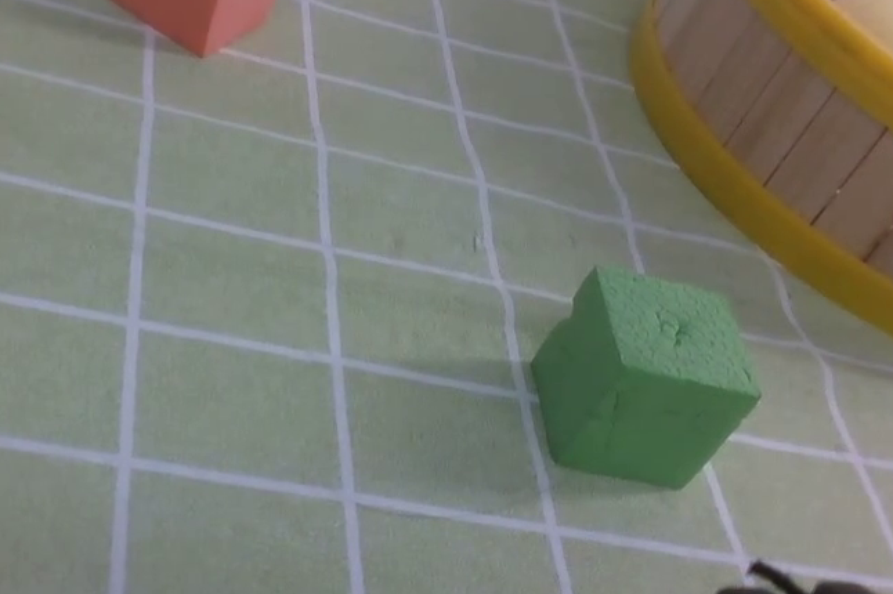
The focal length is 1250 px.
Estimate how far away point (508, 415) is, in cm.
29.0
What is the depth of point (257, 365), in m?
0.273
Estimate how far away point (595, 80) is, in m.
0.417
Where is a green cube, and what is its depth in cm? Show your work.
Pixel: (644, 363)
Opposite edges: (535, 355), (754, 406)
Size in pixels = sqrt((754 - 535)^2 + (406 - 355)^2) = 225 px
Real size ≈ 5.1 cm
Depth = focal length * real size / size in pixels = 1250 * 5.1 / 225 = 28.3 cm
